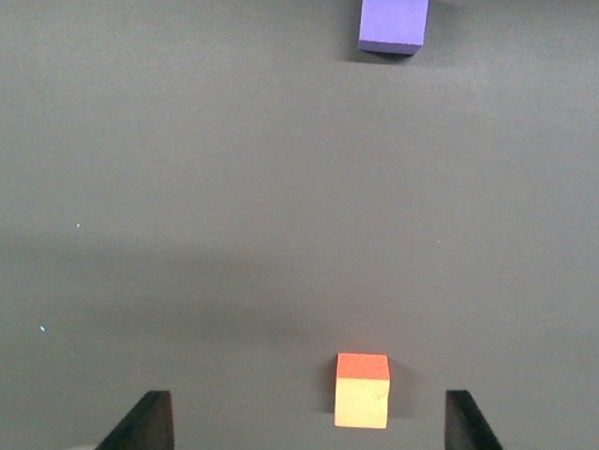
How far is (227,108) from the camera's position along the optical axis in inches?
20.73

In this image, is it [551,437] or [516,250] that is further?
[551,437]

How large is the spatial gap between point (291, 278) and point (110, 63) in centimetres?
31.5

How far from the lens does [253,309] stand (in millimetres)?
571

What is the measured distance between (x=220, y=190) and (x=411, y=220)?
0.729ft

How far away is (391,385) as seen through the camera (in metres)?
0.569

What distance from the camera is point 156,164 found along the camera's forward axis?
1.801 ft

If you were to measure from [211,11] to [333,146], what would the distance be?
0.631 ft

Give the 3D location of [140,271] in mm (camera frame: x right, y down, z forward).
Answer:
(-193, 57, 579)

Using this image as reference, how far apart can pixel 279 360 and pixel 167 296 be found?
15.9cm

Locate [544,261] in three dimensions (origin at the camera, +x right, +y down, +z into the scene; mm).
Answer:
(282, 42, 516)

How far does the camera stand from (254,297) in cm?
56.8

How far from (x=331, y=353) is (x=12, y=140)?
0.453m

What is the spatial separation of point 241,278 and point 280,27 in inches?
11.25

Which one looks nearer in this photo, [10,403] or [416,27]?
[416,27]

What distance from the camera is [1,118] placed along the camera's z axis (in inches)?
22.08

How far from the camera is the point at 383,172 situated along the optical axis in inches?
20.44

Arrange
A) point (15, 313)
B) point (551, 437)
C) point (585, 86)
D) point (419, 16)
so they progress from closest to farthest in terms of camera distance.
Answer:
point (419, 16), point (585, 86), point (551, 437), point (15, 313)

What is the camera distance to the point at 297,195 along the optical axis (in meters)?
0.536

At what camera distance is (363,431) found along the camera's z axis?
58.7 cm

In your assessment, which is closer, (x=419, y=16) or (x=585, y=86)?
(x=419, y=16)

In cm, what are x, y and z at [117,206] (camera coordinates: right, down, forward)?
(-21.5, -2.2, 56.6)

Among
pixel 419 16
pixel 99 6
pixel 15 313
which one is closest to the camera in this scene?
pixel 419 16
